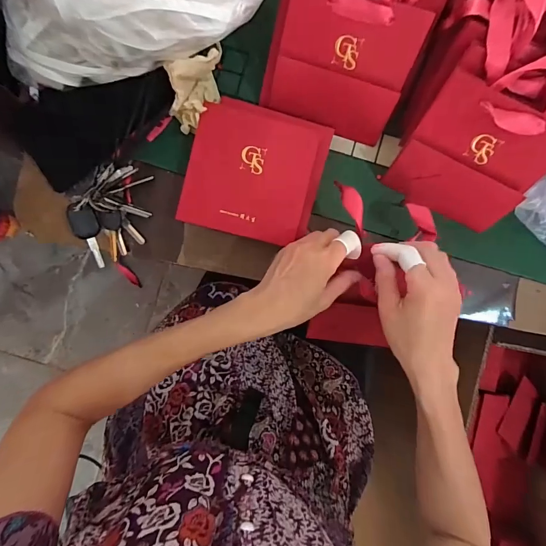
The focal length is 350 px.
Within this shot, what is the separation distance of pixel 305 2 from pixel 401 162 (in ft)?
0.624

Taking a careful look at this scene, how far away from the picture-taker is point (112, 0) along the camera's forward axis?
0.966 ft

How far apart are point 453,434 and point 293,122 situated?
0.382 metres

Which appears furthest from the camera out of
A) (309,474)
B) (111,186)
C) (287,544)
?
(309,474)

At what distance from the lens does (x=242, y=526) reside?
310 millimetres

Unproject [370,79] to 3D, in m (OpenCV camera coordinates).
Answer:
(0.107, -0.213, 0.385)

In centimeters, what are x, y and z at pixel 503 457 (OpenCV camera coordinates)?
(47.1, 37.7, 71.7)

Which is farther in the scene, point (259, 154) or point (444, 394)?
point (259, 154)

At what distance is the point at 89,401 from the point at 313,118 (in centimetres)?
38.6

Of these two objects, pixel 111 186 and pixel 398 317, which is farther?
pixel 111 186

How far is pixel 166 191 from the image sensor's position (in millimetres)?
436

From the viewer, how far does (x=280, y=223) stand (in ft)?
1.352

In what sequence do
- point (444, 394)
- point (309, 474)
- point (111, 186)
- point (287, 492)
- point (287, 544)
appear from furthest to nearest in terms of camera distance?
1. point (309, 474)
2. point (111, 186)
3. point (287, 492)
4. point (444, 394)
5. point (287, 544)

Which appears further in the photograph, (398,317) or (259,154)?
(259,154)

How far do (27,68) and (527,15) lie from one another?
1.596 ft

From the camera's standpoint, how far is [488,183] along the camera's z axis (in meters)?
0.390

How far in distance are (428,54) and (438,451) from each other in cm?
42.4

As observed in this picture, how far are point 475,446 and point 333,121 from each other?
26.40 inches

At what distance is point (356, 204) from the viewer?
1.223 feet

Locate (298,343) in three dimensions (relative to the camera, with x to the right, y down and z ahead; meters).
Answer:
(0.042, 0.116, 0.580)

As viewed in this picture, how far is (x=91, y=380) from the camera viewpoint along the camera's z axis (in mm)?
323

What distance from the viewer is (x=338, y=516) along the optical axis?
428 millimetres

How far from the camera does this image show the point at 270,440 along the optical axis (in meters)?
0.449
